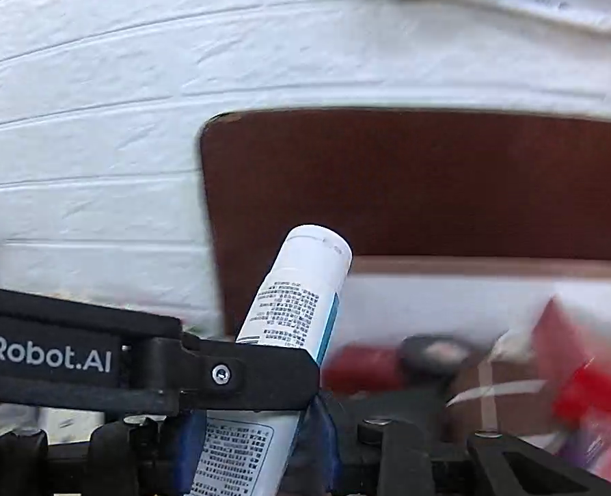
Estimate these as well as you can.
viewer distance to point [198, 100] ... 46.2 centimeters.
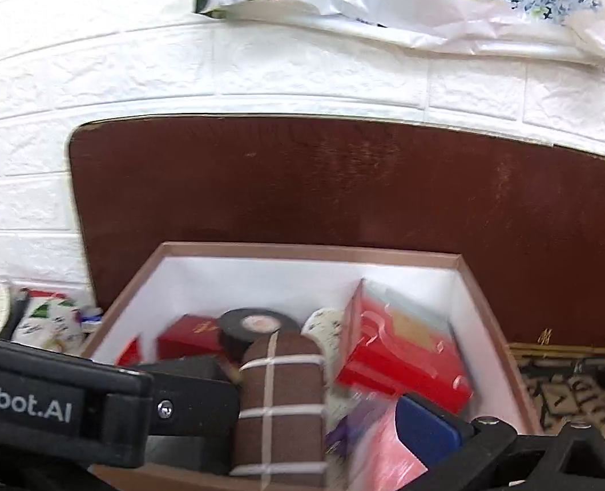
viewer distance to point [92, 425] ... 6.3 centimeters.
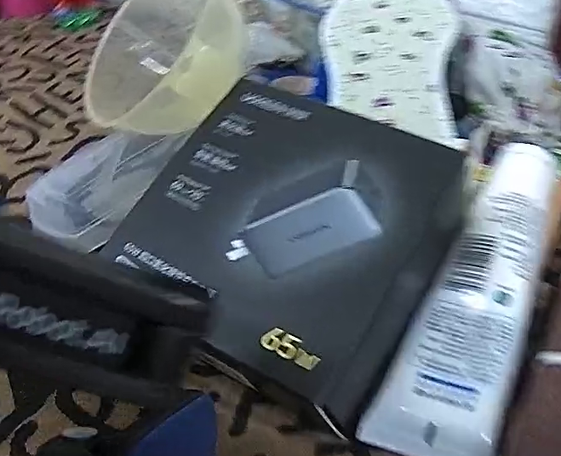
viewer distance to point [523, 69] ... 32.5 centimeters.
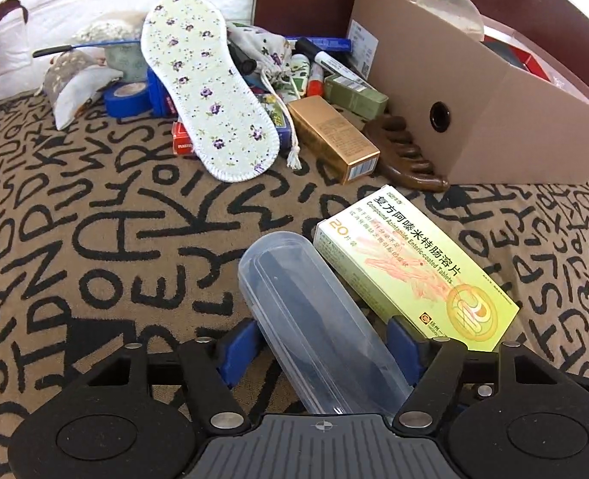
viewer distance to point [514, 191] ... 26.3 centimeters.
